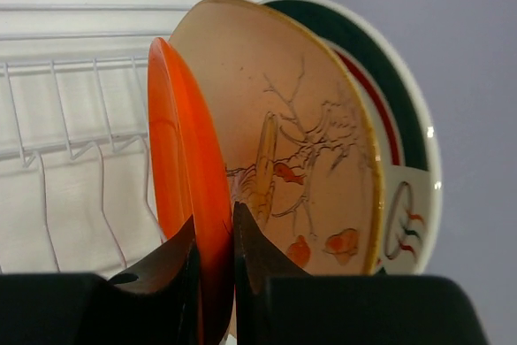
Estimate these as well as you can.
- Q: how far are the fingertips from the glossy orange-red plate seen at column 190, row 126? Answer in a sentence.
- The glossy orange-red plate seen at column 190, row 126 is located 4.7 cm from the end effector's fingertips.
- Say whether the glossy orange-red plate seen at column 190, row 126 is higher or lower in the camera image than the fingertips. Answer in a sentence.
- The glossy orange-red plate seen at column 190, row 126 is higher in the camera image.
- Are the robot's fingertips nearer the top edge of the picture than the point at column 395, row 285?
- Yes.
